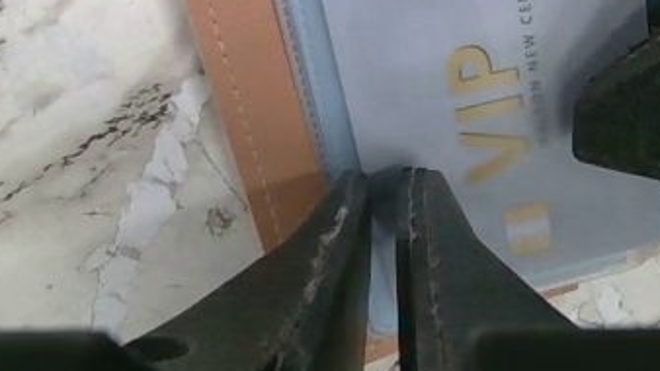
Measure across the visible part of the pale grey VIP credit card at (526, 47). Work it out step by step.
True size: about 5.4 cm
Edge pixels: (344, 84), (645, 24)
Apparent size = sqrt((645 - 344)^2 + (84 - 24)^2) = 307 px
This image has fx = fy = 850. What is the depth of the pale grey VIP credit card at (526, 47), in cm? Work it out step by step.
Depth = focal length * true size / apparent size = 850 * 5.4 / 307 = 15.0 cm
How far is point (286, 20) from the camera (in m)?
0.137
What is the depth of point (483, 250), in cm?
10.3
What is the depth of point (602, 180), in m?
0.160
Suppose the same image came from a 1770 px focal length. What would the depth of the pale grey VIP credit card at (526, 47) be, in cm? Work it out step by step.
Depth = focal length * true size / apparent size = 1770 * 5.4 / 307 = 31.1 cm
